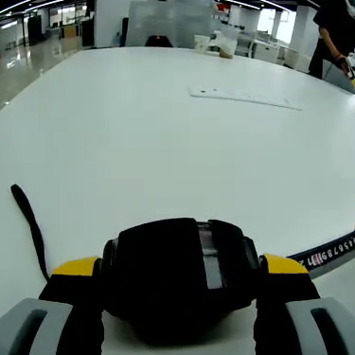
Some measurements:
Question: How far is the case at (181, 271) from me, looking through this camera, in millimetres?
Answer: 71

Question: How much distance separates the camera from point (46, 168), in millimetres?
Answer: 211

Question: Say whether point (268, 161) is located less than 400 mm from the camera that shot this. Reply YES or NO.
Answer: YES.

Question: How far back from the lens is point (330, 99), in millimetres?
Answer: 592

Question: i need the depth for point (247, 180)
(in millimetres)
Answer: 225

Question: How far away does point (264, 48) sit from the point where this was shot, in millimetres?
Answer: 2659

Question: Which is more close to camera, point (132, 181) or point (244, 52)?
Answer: point (132, 181)

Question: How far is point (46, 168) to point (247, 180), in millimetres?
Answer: 246

